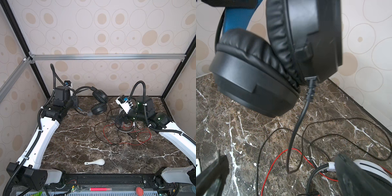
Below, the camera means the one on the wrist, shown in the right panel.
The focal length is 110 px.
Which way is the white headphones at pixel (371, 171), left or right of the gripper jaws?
right
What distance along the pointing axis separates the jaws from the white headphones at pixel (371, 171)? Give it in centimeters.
10.2 cm
